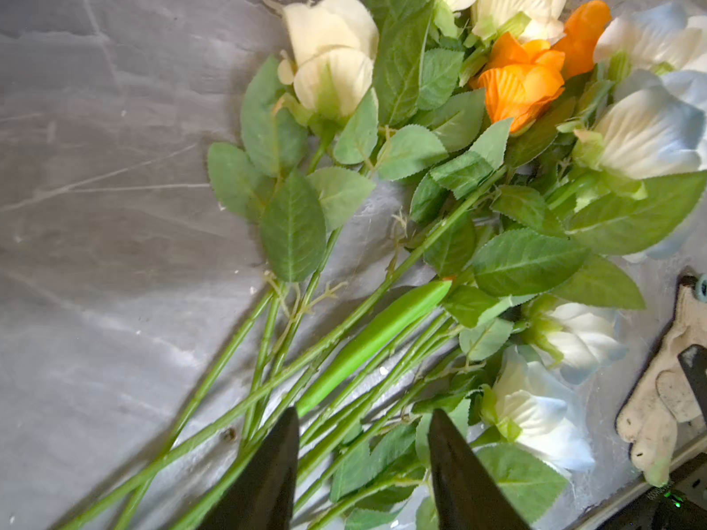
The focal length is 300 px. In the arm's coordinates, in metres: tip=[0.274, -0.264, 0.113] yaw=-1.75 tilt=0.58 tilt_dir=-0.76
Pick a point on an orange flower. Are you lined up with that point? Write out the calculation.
Orange flower: at (588, 20)
Where the gripper would land: (312, 352)
Gap right in the image ≈ 0.197 m
Gap up in the image ≈ 0.213 m
Image right, in the arm's axes = (cos(yaw), sin(yaw)) = (cos(-1.75), sin(-1.75)) = (-0.178, -0.984)
Image up, in the arm's axes = (-sin(yaw), cos(yaw)) = (0.984, -0.178)
Move = gap right × image right + gap up × image up = 0.197 × (-0.178, -0.984) + 0.213 × (0.984, -0.178) = (0.175, -0.232) m
Goal = tip + move = (0.274, -0.264) + (0.175, -0.232) = (0.449, -0.496) m
Length of the move = √(0.175² + (-0.232)²) = 0.291 m
Lined up (within 0.02 m)? 0.291 ≥ 0.02, so no
